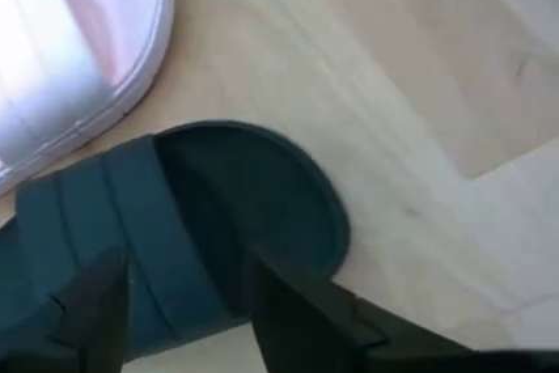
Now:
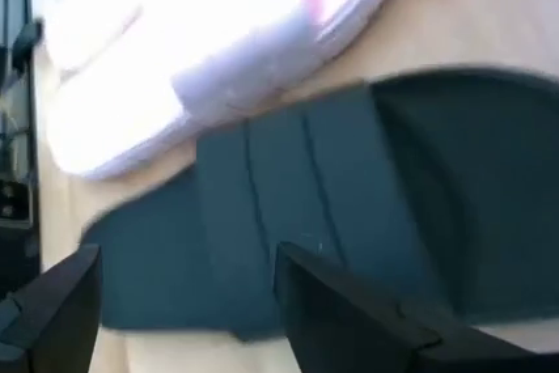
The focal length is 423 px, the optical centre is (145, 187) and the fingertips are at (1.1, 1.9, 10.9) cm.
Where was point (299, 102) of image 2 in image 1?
[102, 153]
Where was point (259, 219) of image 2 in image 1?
[77, 263]
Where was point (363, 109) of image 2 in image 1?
[151, 159]
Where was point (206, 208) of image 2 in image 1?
[30, 258]
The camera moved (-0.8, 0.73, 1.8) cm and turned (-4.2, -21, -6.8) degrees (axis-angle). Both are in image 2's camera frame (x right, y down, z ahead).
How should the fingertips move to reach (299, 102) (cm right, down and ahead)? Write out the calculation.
Match in image 1: (102, 153)
Lens distortion: small
With the camera's turn undone = (102, 153) rotated by (4.2, 21, 6.8) degrees = (266, 124)
Parallax in x = 266 - 299 = -33 px
Pixels from centre = 266 - 145 = 121 px
Depth = (focal length * move right - pixels from centre * move ahead) / parallax = (423 * (-0.8) - 121 * 1.8) / (-33) = (-338.4 - 217.8) / (-33) = -556.2 / (-33) = 16.9 cm
Right of the camera = (x - centre x) * depth / focal length = (299 - 145) * 16.9 / 423 = 6.2 cm
Down from the camera = (y - centre y) * depth / focal length = (102 - 187) * 16.9 / 423 = -3.4 cm
From the fingertips = (right, down, depth) - fingertips = (6.2, -3.4, 16.9) - (1.1, 1.9, 10.9) = (5.1, -5.3, 6.0) cm
Would closing now pinch that exact spot? no
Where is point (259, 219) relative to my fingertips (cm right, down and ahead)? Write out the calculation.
Match in image 1: (77, 263)
Lens distortion: small
With the camera's turn undone = (77, 263) rotated by (4.2, 21, 6.8) degrees = (227, 232)
Parallax in x = 227 - 259 = -32 px
Pixels from centre = 227 - 145 = 82 px
Depth = (focal length * move right - pixels from centre * move ahead) / parallax = (423 * (-0.8) - 82 * 1.8) / (-32) = (-338.4 - 147.6) / (-32) = -486 / (-32) = 15.2 cm
Right of the camera = (x - centre x) * depth / focal length = (259 - 145) * 15.2 / 423 = 4.1 cm
Down from the camera = (y - centre y) * depth / focal length = (219 - 187) * 15.2 / 423 = 1.1 cm
From the fingertips = (right, down, depth) - fingertips = (4.1, 1.1, 15.2) - (1.1, 1.9, 10.9) = (3.0, -0.8, 4.3) cm
Would closing now pinch that exact spot? no
